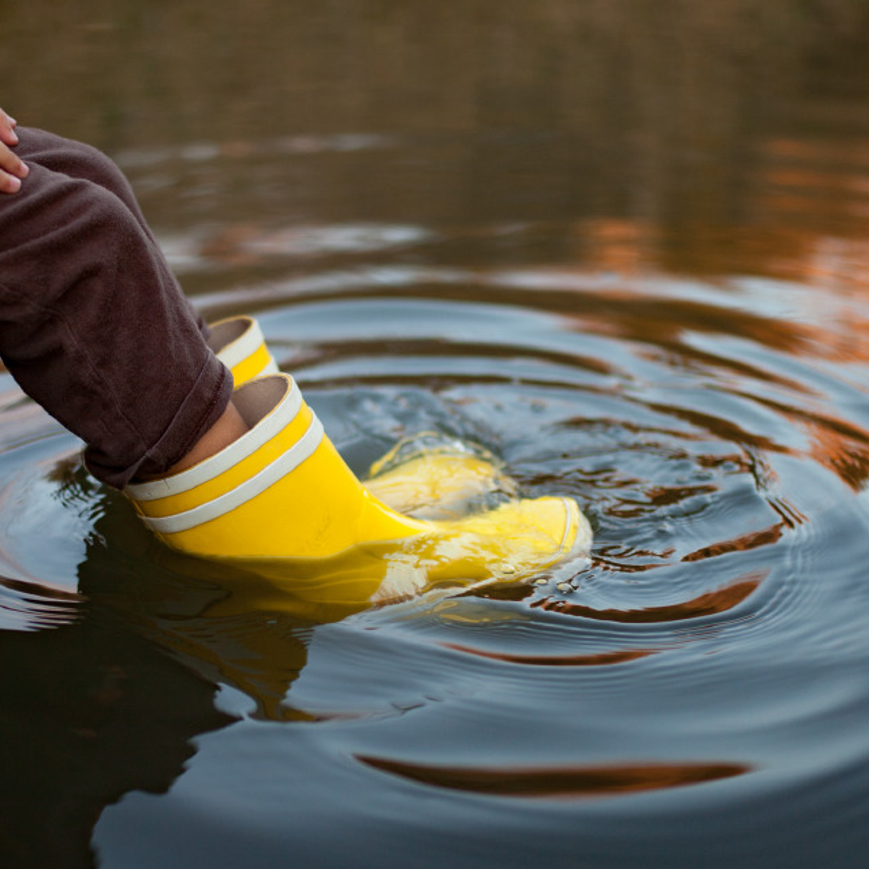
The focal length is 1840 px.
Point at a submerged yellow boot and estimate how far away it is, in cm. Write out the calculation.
Position in the image: (338, 517)
Opposite edges: (127, 488), (585, 551)
Apparent span = sqrt((585 - 127)^2 + (551 - 488)^2) = 462 px
Real span ≈ 22.0 cm
Depth = focal length * real span / apparent span = 1840 * 22.0 / 462 = 87.6 cm
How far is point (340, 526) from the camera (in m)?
0.878
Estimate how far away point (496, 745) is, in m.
0.777
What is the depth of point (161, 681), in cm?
83.0
